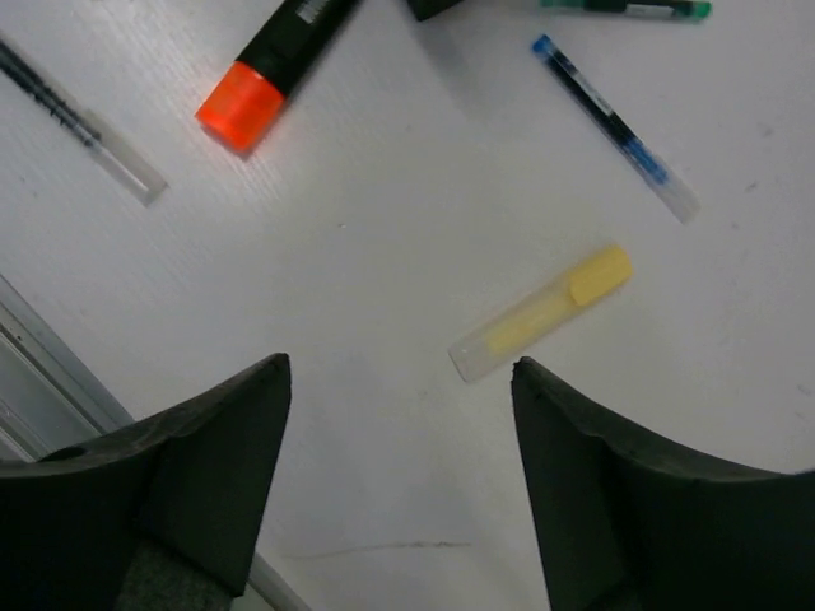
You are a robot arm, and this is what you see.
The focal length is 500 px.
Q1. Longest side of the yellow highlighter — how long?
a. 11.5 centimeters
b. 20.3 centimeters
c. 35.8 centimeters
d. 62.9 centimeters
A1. a

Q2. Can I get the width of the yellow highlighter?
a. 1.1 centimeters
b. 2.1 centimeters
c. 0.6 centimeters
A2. b

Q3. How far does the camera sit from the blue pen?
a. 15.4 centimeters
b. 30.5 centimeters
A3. b

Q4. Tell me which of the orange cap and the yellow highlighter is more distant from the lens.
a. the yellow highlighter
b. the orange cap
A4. a

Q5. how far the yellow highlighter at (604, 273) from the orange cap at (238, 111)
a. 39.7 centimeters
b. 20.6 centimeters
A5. b

